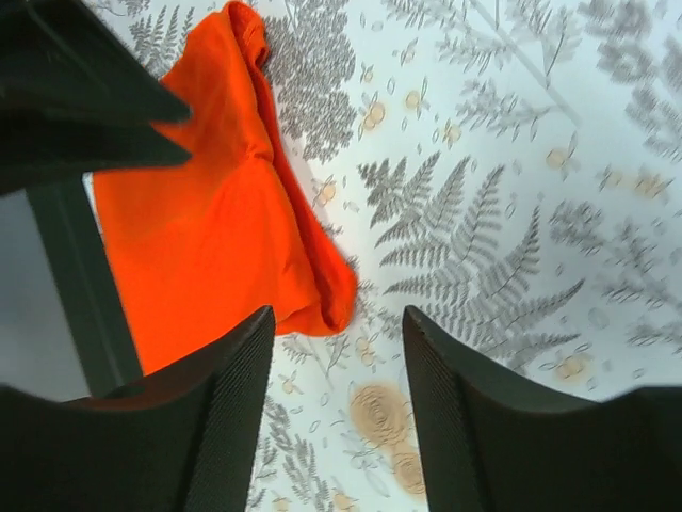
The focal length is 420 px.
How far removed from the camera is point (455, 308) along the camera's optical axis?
24.5 centimetres

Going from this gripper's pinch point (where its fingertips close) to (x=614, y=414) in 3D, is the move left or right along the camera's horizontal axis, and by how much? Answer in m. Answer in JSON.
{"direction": "right", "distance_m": 0.026}

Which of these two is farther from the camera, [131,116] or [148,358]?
[148,358]

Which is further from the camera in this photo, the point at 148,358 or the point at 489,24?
the point at 148,358

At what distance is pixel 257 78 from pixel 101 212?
0.616ft

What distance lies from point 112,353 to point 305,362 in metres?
0.259

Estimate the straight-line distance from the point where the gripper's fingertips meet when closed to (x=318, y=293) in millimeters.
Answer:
118

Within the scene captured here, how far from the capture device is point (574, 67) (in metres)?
0.205

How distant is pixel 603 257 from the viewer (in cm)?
20.4

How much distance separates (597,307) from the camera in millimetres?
207

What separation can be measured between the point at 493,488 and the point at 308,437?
0.271 metres

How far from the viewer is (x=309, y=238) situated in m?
0.287

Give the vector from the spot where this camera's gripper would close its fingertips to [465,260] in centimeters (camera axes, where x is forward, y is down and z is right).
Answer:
(9.1, -1.9, 7.2)

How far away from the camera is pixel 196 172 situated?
314mm

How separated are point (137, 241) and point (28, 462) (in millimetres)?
340

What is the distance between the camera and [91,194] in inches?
17.49

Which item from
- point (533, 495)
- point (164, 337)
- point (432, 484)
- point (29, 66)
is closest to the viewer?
point (533, 495)

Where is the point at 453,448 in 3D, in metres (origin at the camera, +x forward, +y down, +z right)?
(0.078, 0.035, 0.021)

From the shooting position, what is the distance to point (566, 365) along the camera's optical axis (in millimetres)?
216

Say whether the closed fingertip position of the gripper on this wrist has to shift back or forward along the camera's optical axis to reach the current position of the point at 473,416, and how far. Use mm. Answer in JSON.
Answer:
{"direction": "back", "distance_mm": 83}

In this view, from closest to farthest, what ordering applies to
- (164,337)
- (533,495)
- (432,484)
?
1. (533,495)
2. (432,484)
3. (164,337)

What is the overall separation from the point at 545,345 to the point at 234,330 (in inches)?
6.84

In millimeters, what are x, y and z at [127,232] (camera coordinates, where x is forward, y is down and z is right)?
(351, -24, -180)

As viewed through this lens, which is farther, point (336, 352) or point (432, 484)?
point (336, 352)

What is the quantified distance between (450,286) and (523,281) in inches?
1.60

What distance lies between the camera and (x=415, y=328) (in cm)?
12.4

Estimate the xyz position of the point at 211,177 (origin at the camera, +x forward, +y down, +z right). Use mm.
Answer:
(303, -60, -94)
